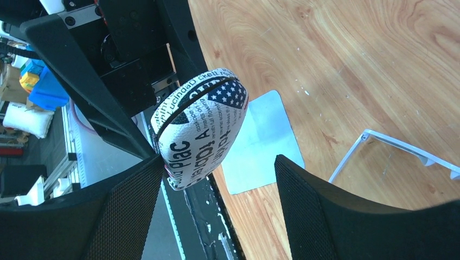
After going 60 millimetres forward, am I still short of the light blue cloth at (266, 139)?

yes

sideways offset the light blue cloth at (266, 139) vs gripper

2.6 inches to the right to line up with the light blue cloth at (266, 139).

